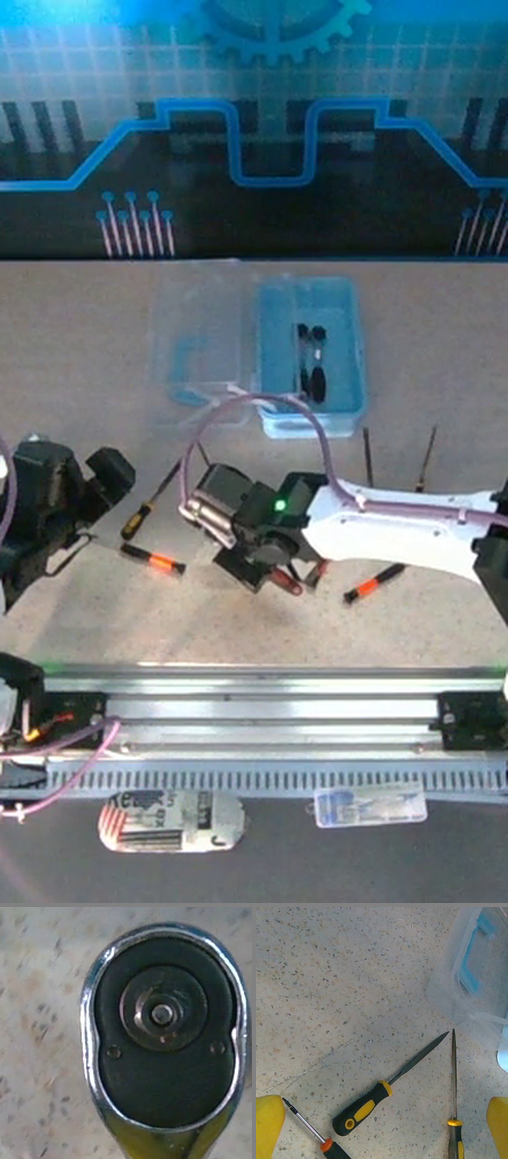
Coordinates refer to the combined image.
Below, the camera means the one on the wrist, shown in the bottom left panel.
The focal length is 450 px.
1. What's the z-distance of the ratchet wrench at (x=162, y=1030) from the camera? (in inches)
Roughly 2.9 in.
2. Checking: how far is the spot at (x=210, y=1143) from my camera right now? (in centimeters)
7.7 cm from the camera.
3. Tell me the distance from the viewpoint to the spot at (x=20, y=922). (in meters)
The spot at (x=20, y=922) sits about 0.133 m away.
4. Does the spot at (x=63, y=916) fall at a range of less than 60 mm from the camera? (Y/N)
N.
